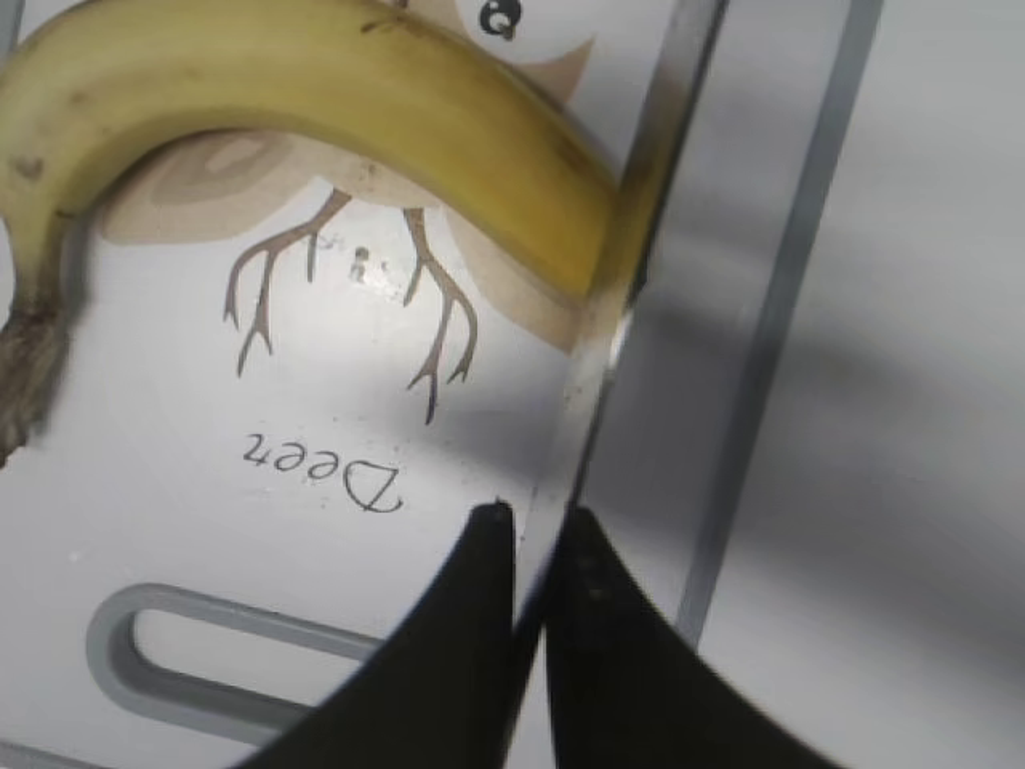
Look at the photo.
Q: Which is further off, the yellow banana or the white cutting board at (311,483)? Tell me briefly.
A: The white cutting board, I'd say.
